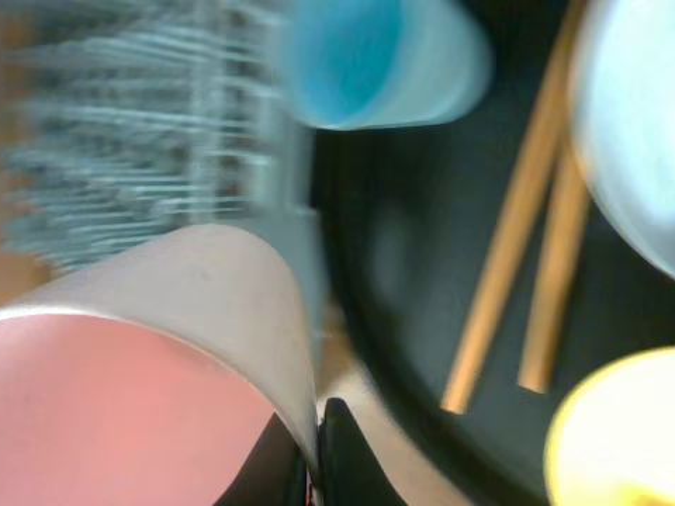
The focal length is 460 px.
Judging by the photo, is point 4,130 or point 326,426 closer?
point 326,426

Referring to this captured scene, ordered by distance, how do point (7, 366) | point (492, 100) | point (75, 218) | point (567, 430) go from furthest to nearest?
point (75, 218), point (492, 100), point (567, 430), point (7, 366)

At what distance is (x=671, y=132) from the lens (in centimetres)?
19.2

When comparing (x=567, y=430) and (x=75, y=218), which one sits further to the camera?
(x=75, y=218)

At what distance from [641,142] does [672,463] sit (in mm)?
139

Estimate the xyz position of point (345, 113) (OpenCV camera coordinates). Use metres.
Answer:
(0.003, -0.060, 0.197)

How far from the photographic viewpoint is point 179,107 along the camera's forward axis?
16.28 inches

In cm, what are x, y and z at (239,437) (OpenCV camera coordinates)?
(-2.8, 5.3, 13.0)

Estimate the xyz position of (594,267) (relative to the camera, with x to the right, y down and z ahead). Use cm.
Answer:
(11.9, 0.7, 21.8)

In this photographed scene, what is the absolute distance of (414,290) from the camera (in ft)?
0.931

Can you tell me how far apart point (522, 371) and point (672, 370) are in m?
0.079

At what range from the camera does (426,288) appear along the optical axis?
0.914ft

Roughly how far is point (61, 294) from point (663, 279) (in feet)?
0.738

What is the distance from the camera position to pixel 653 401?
0.191 m

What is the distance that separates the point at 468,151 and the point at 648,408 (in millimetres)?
144

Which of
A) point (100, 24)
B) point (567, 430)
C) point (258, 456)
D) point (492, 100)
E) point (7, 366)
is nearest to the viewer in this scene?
point (258, 456)

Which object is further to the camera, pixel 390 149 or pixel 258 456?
pixel 390 149

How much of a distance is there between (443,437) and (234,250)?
0.693ft

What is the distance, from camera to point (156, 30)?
0.419 meters

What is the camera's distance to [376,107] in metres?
0.190

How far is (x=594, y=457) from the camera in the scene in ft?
0.651

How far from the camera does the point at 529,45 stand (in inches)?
8.84

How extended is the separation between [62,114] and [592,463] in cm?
64.5
